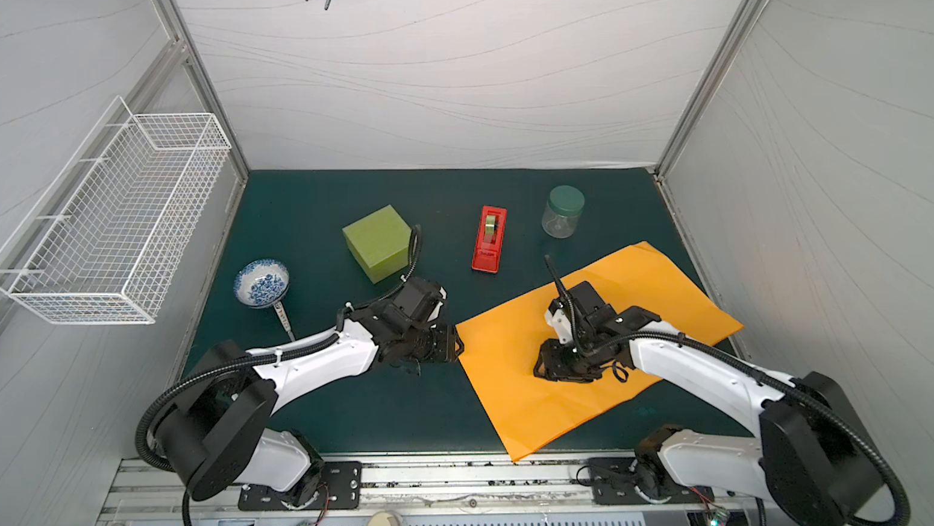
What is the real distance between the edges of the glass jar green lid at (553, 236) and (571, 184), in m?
0.143
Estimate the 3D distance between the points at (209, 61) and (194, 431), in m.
0.856
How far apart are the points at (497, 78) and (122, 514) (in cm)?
108.6
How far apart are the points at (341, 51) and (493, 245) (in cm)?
56.1
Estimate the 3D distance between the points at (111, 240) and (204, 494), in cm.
45.9
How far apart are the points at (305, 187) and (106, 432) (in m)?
0.682
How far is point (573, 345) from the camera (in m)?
0.752
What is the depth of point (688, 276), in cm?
101.7
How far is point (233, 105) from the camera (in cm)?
110.1
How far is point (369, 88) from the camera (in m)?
1.069
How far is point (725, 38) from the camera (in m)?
0.978
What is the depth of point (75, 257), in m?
0.650
